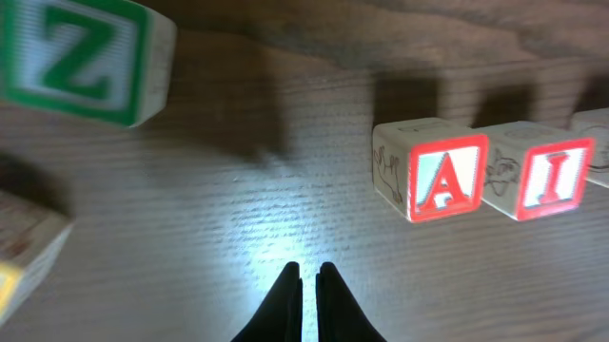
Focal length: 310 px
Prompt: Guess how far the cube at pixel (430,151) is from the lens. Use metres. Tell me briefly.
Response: The estimated depth of the cube at pixel (430,151) from the camera is 0.101 m.

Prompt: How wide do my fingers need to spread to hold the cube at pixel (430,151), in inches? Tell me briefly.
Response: Width-wise, the cube at pixel (430,151) comes in at 1.6 in.

